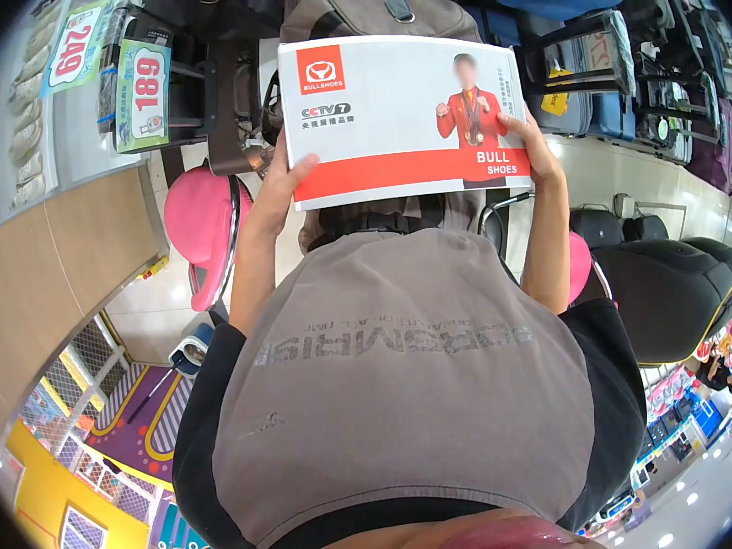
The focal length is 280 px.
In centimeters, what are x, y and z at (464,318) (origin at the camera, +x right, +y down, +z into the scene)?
(8.3, 3.7, 22.7)

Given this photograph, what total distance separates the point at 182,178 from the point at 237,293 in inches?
29.30

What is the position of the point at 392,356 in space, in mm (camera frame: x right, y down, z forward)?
(19, 58, 192)

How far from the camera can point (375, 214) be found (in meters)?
0.37

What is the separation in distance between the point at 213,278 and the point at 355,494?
698mm

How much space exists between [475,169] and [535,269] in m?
0.18

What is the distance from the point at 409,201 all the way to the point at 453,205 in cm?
8.2

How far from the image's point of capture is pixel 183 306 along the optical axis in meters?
2.03

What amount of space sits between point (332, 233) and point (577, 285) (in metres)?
1.23

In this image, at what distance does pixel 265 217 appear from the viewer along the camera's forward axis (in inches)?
11.94

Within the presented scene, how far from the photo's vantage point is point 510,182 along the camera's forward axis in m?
0.35

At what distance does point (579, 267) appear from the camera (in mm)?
1002

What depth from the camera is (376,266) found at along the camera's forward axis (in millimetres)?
280

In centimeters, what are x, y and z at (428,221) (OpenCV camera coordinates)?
(8.6, -7.2, 37.8)

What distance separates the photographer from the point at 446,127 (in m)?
0.31

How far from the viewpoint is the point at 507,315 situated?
0.711 feet

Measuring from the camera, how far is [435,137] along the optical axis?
0.31 m
